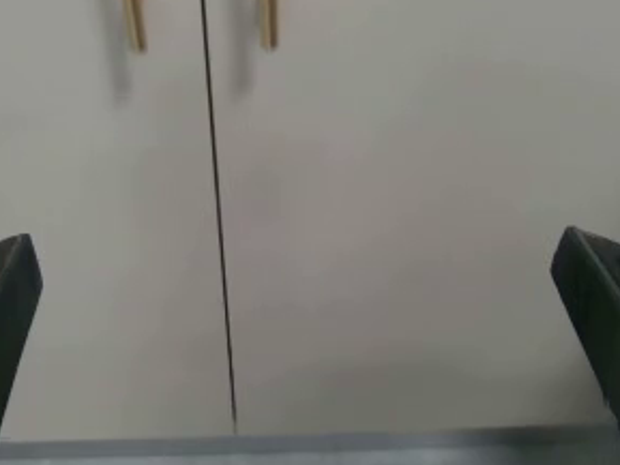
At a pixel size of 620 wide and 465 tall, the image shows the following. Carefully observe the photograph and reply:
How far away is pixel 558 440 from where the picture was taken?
2.672 ft

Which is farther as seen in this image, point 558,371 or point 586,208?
point 558,371

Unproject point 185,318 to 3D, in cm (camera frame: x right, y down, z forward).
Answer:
(-10.5, 7.2, 58.1)

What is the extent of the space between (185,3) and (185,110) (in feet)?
0.232

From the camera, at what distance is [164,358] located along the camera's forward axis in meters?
0.611

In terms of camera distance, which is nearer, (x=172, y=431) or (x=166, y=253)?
(x=166, y=253)

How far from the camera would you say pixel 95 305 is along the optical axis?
560 mm

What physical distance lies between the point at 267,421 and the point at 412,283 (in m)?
0.218

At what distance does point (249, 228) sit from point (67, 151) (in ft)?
0.468

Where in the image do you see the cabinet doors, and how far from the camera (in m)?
(425, 146), 0.500 m

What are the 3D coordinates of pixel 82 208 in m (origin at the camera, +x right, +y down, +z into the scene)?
(-0.165, -0.017, 0.499)

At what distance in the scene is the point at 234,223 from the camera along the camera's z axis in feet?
1.719

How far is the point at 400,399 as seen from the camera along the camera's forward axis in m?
0.683

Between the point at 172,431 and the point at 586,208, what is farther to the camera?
the point at 172,431

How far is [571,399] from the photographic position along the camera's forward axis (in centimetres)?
70.7

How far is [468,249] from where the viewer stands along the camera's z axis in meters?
0.568

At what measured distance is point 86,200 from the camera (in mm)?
495

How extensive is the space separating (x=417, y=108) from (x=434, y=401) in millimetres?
329
